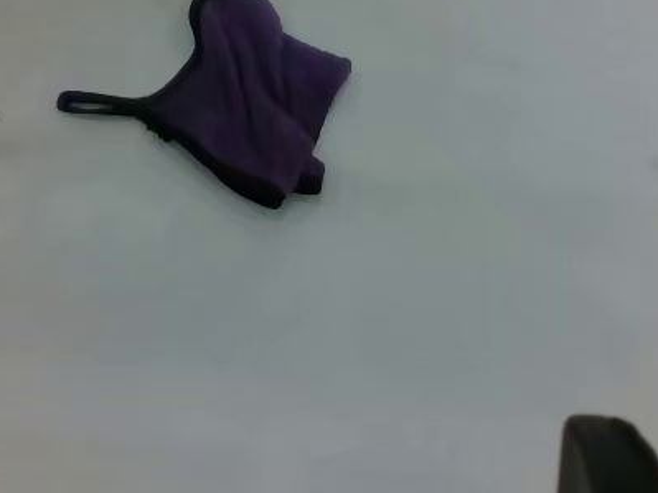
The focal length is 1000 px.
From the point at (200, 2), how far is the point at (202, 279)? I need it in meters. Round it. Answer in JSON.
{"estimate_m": 0.18}
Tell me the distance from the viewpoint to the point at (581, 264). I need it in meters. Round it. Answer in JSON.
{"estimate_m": 0.54}
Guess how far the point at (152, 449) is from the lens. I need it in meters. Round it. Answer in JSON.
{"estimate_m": 0.47}
